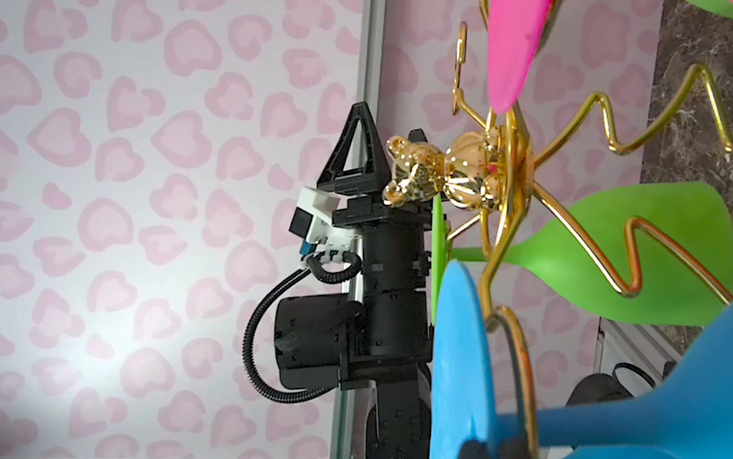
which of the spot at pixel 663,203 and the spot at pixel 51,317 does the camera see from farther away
The spot at pixel 51,317 is more distant.
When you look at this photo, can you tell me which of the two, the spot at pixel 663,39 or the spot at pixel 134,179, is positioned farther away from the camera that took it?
the spot at pixel 134,179
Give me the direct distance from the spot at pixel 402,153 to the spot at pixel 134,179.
Approximately 687 mm.
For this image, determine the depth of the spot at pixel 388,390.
It's roughly 461 mm from the lens.
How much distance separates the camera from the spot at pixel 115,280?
Roughly 853 mm.
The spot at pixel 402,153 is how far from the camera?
Its depth is about 210 mm.
